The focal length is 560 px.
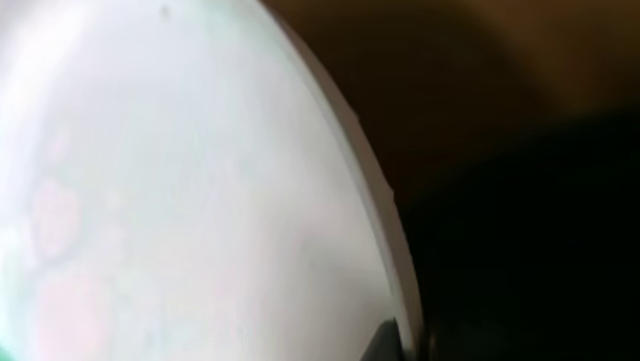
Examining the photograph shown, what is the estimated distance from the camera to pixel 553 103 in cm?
24.4

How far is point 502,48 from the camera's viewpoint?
26.2 centimetres

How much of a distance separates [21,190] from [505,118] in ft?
0.628

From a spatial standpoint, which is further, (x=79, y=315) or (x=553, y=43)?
(x=553, y=43)

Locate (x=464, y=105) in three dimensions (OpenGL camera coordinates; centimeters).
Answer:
(7.0, 3.6, -25.8)

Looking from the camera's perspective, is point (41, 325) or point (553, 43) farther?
point (553, 43)

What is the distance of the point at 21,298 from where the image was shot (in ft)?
0.640

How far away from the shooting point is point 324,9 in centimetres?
30.4

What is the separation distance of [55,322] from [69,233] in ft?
0.097

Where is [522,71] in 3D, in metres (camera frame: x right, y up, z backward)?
(0.098, 0.053, -0.254)

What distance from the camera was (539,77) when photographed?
0.250 metres

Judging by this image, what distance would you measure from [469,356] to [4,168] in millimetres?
177

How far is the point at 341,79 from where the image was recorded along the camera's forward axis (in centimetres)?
28.5

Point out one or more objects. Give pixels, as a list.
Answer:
- plate (137, 201)

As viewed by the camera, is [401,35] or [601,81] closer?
[601,81]

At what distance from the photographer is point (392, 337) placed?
3.32 inches

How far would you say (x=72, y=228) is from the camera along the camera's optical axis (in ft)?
0.606

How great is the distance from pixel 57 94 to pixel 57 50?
0.044 feet
